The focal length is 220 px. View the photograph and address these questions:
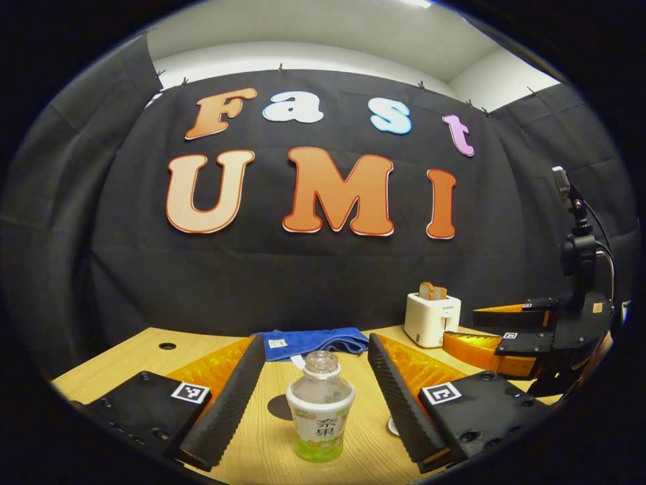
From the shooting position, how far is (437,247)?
2.085ft

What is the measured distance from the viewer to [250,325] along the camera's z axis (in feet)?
1.870

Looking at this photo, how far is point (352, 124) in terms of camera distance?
0.625m

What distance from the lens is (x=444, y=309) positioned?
484 mm

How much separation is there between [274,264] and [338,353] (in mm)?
327

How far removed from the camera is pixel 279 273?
0.580 metres

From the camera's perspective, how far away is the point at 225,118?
567 mm

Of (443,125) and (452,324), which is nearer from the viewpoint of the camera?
(452,324)

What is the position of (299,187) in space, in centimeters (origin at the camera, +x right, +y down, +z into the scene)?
(-6.4, -17.5, 58.4)

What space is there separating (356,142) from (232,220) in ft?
1.551

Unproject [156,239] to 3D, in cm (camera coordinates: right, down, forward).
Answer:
(-51.3, -1.3, 52.0)

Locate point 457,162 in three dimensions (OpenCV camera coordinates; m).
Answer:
(0.525, -0.351, 0.662)

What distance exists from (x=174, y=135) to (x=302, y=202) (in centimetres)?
56.5

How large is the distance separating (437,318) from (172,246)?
2.580 ft

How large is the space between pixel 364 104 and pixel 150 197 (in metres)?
0.836

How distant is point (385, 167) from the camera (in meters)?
0.624

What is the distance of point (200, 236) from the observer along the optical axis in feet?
1.781

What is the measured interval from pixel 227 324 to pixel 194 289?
0.152 meters

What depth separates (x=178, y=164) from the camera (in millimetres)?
538
